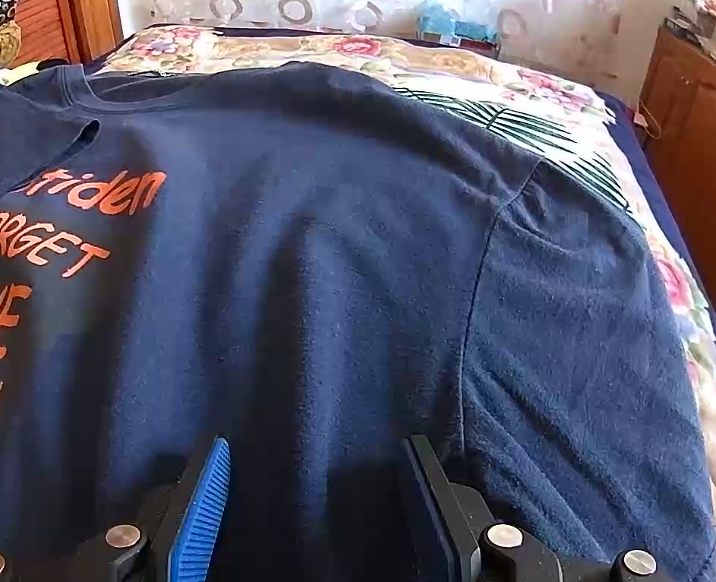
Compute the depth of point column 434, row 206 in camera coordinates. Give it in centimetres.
17.8cm or so.
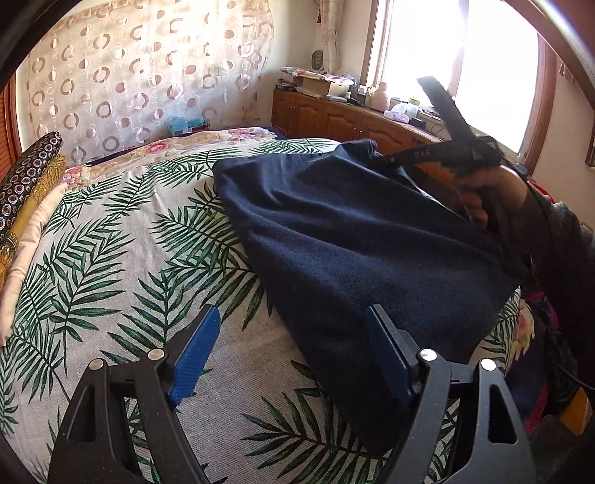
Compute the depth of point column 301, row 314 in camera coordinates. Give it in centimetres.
13.6cm or so.
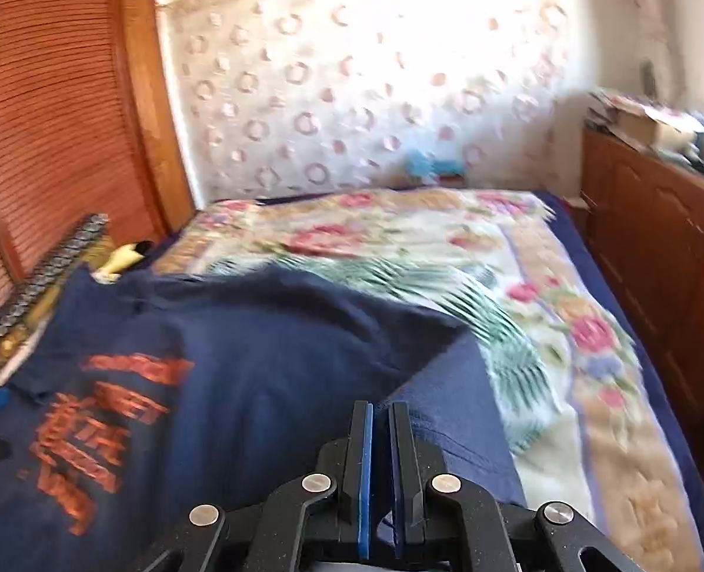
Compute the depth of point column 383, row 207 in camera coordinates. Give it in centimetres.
130.9cm or so.
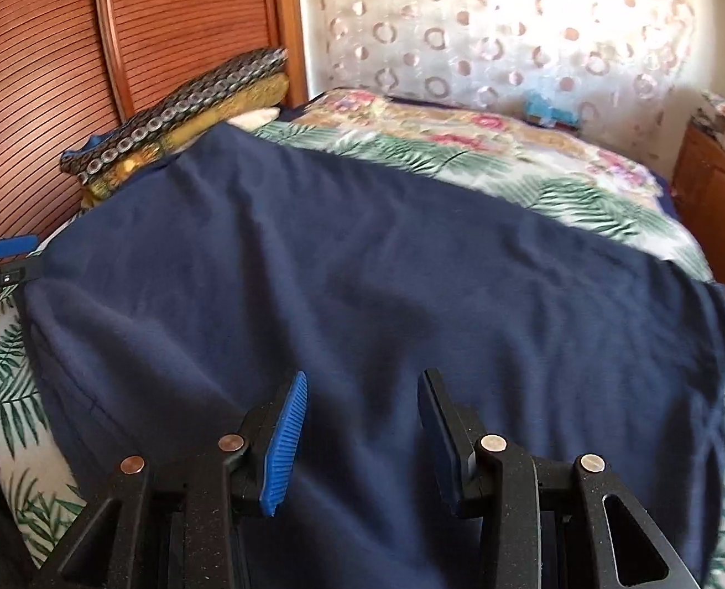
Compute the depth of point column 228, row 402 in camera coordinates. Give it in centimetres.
12.3cm or so.
